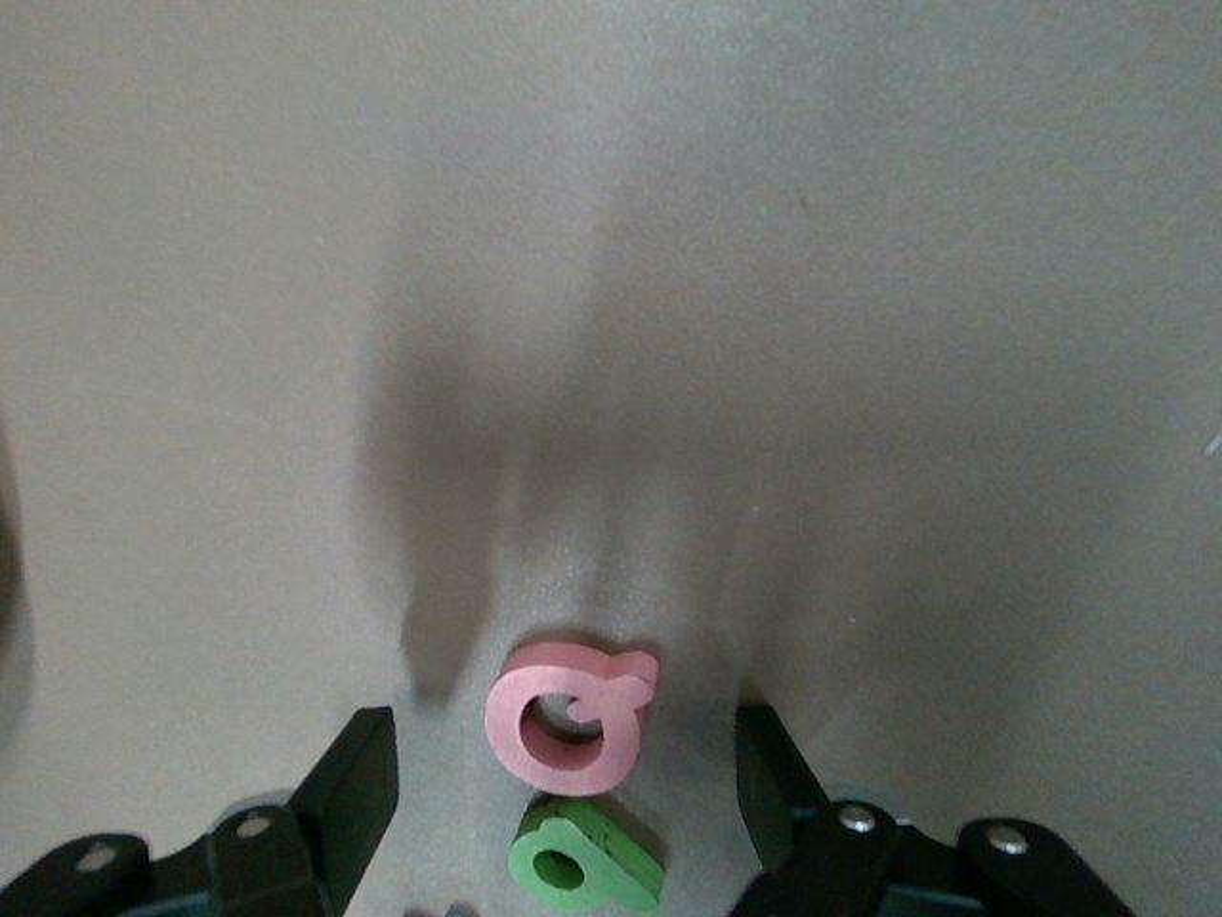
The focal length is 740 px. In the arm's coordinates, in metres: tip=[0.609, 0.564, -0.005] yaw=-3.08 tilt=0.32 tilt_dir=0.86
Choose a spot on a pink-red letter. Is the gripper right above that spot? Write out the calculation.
Pink-red letter: at (568, 717)
Where the gripper would land: (566, 730)
Error right in the image ≈ 0.002 m
Error up in the image ≈ 0.009 m
Image right, in the arm's axes = (cos(yaw), sin(yaw)) = (cos(-3.08), sin(-3.08)) = (-0.998, -0.062)
Image up, in the arm's axes = (-sin(yaw), cos(yaw)) = (0.062, -0.998)
Move = error right × image right + error up × image up = 0.002 × (-0.998, -0.062) + 0.009 × (0.062, -0.998) = (-0.001, -0.009) m
Target = tip + move = (0.609, 0.564) + (-0.001, -0.009) = (0.608, 0.555) m
Length of the move = √((-0.001)² + (-0.009)²) = 0.009 m
Lined up (within 0.02 m)? 0.009 < 0.02, so yes
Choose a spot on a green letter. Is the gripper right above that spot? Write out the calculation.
Green letter: at (587, 856)
Where the gripper would land: (566, 730)
Error right in the image ≈ 0.008 m
Error up in the image ≈ -0.021 m
Image right, in the arm's axes = (cos(yaw), sin(yaw)) = (cos(-3.08), sin(-3.08)) = (-0.998, -0.062)
Image up, in the arm's axes = (-sin(yaw), cos(yaw)) = (0.062, -0.998)
Move = error right × image right + error up × image up = 0.008 × (-0.998, -0.062) + (-0.021) × (0.062, -0.998) = (-0.009, 0.020) m
Target = tip + move = (0.609, 0.564) + (-0.009, 0.020) = (0.600, 0.584) m
Length of the move = √((-0.009)² + 0.020²) = 0.022 m
Lined up (within 0.02 m)? 0.022 ≥ 0.02, so no
